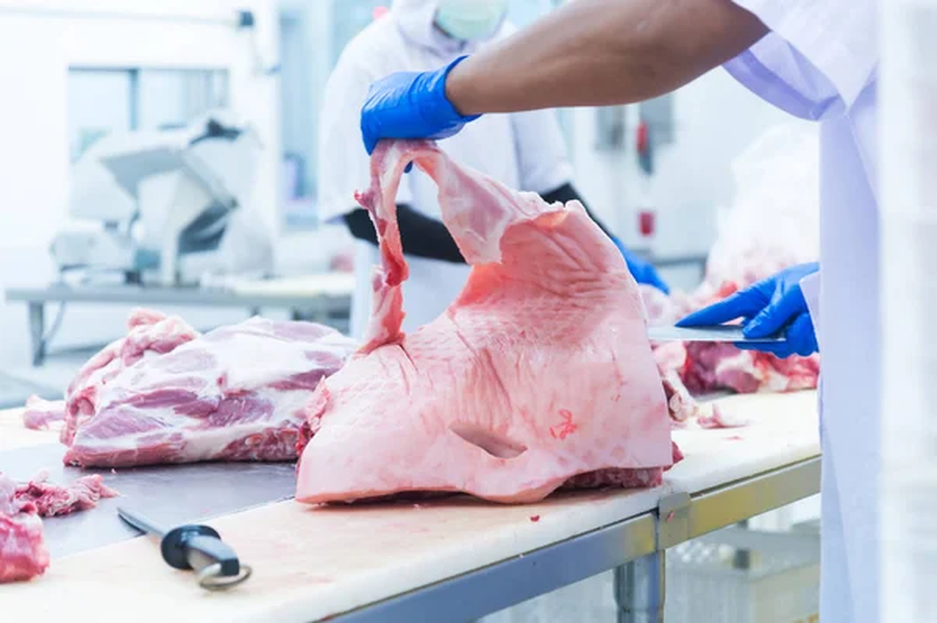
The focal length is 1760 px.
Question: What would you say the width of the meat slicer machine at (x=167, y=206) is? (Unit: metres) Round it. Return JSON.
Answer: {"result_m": 0.6}

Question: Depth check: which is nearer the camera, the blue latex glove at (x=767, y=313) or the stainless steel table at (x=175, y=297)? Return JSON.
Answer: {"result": "blue latex glove"}

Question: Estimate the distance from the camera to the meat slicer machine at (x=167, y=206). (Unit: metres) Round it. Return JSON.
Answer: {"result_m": 4.7}

